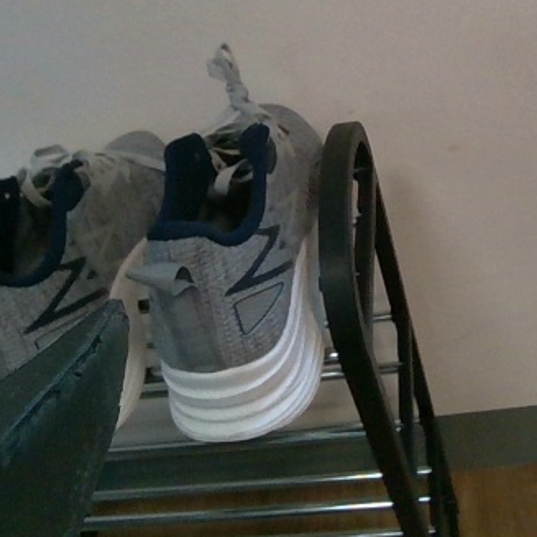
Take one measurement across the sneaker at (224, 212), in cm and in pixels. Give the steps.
Real span ≈ 22.2 cm
Edges: (223, 46), (226, 439)
Span in the image = √((226 - 223)² + (439 - 46)²) = 393 px
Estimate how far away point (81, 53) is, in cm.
51.9
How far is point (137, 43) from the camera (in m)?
0.51
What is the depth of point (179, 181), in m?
0.34
